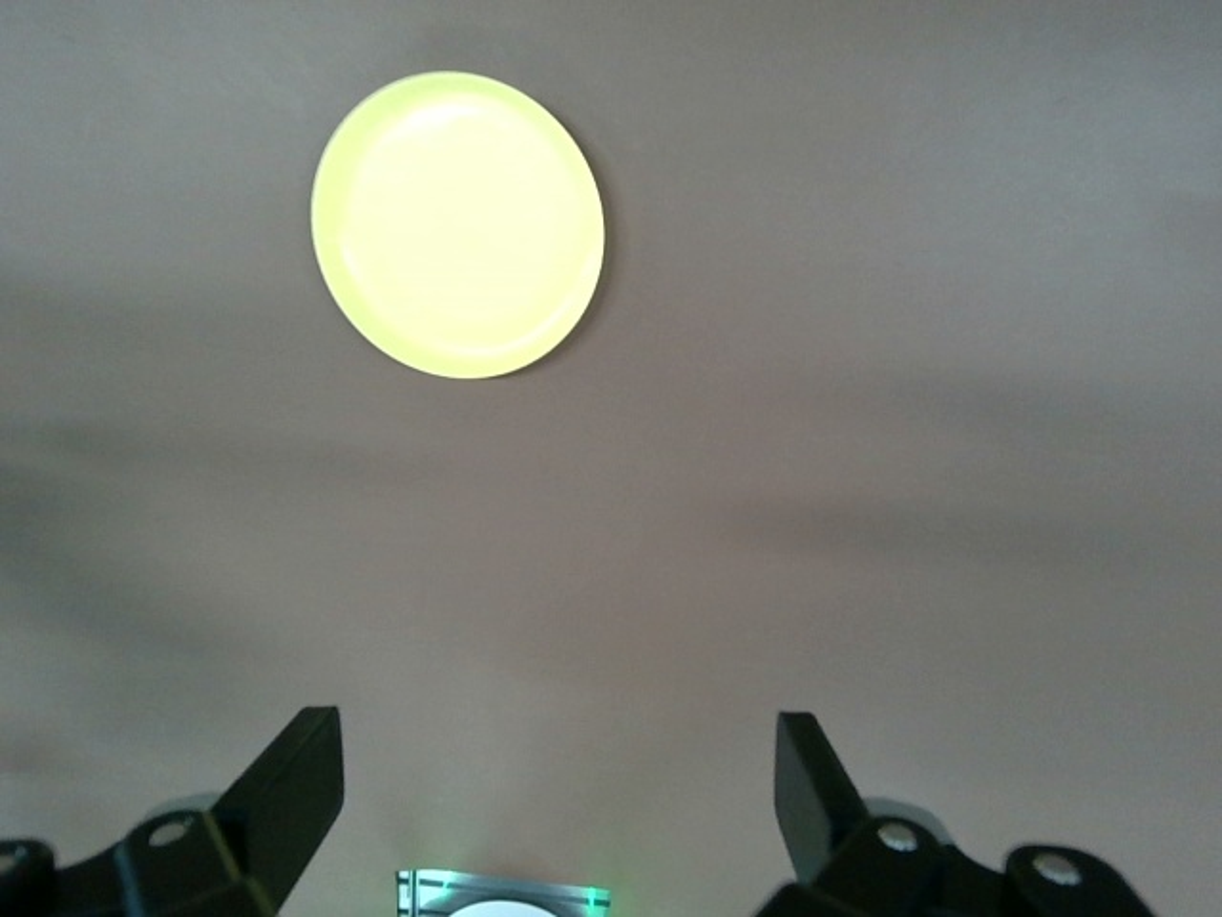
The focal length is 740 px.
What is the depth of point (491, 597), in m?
0.565
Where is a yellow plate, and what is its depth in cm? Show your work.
Position in the image: (455, 209)
Edge pixels: (458, 73), (458, 377)
Span in pixels = 377 - 73 = 304 px
Physical span ≈ 18.6 cm
Distance from the camera = focal length × physical span / span in pixels = 740 × 18.6 / 304 = 45.3 cm
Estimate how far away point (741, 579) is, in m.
0.552
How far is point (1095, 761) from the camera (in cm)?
59.2
